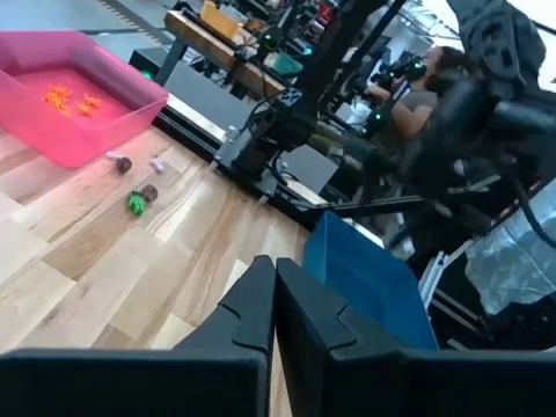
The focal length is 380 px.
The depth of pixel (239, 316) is 0.068 m.
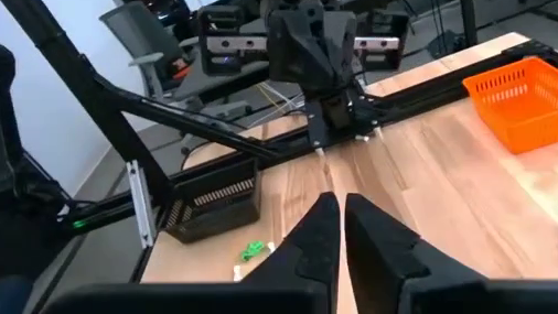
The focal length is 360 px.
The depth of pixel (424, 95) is 0.624 m.
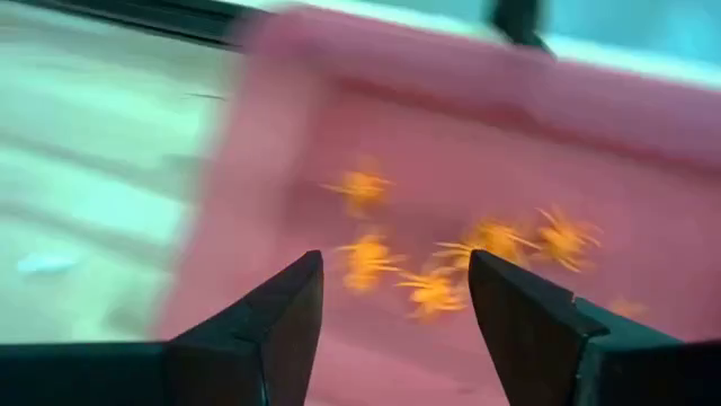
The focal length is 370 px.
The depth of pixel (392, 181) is 0.193 m.
